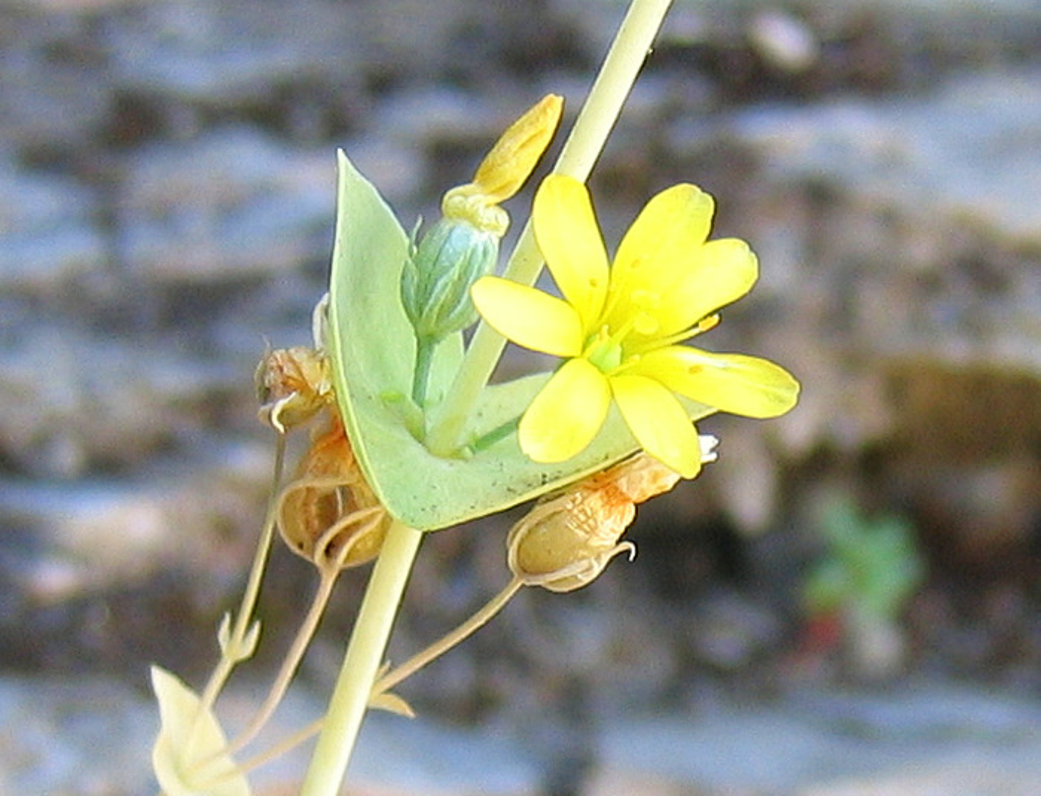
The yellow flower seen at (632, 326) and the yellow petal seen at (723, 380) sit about 7 mm from each other.
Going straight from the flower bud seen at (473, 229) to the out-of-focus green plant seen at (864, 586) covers 125 mm.
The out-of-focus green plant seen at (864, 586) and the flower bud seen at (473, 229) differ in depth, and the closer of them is the flower bud.
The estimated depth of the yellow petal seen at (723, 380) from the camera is 76 mm.
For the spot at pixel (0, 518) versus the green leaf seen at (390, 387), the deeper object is the spot at pixel (0, 518).
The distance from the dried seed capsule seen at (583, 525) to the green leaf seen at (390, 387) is 10 mm.
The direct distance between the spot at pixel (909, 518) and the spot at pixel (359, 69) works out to 76 mm.
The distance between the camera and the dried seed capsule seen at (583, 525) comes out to 80 mm.
